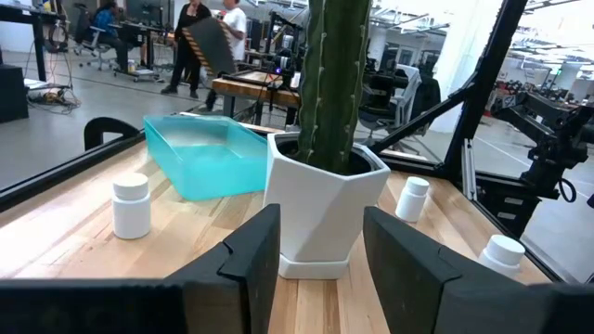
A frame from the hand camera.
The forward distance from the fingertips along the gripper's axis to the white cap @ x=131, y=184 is 9 inches.
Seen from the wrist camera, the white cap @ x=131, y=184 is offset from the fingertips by 8 inches to the left.
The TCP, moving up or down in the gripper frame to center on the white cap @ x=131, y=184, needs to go 3 inches down.
